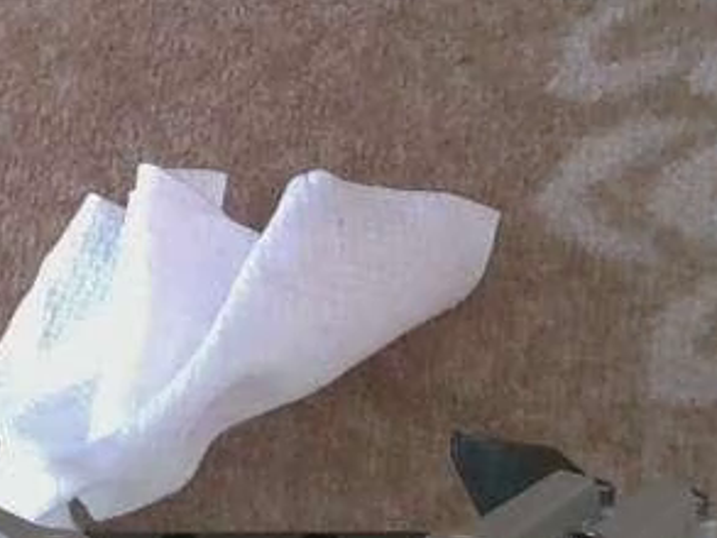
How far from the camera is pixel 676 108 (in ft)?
0.953

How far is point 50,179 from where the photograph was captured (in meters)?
0.275

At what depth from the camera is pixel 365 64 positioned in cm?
29.0

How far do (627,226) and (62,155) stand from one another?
162mm

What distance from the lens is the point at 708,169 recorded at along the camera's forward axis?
0.937ft

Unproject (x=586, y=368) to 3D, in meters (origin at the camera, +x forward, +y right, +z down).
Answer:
(0.267, 0.058, 0.026)

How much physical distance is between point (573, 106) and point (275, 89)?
0.282ft

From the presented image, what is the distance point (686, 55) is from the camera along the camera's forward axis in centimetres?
29.6

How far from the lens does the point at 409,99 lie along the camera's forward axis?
288mm

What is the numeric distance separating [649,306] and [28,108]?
186 mm

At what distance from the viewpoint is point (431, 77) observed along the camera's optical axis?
29.0cm

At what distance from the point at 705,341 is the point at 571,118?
7.0cm

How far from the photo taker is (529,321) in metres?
0.269

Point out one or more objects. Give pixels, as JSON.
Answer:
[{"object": "crumpled white paper", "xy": [204, 324]}]

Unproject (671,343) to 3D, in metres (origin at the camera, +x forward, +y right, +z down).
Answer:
(0.271, 0.080, 0.019)
